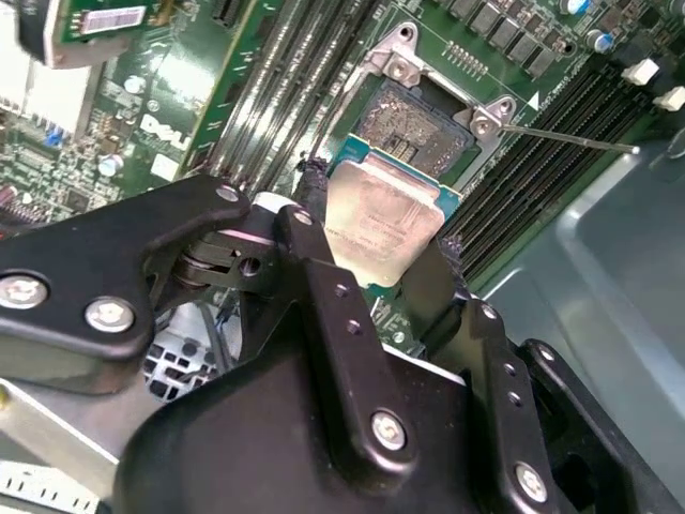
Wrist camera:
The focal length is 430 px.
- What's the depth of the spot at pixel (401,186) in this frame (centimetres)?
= 14.1
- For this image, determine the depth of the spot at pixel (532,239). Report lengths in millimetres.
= 232
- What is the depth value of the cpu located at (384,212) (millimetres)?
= 145
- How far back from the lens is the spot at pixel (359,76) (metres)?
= 0.186
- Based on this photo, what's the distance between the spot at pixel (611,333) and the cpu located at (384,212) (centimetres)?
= 10.6
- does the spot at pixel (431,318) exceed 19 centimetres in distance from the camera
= Nope
